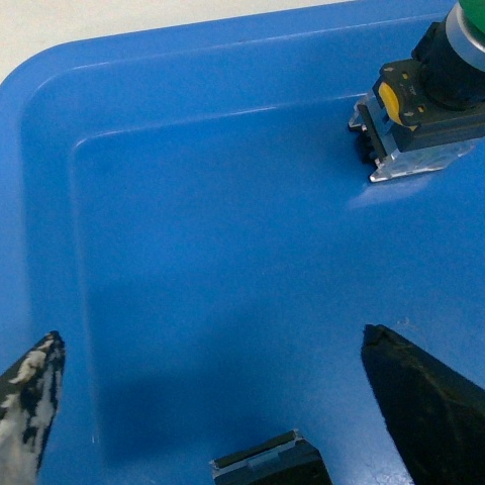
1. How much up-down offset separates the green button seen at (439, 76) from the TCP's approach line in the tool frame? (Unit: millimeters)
up by 55 mm
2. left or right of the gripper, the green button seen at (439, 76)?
right
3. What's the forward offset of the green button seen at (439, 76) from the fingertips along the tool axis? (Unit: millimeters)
about 59 mm
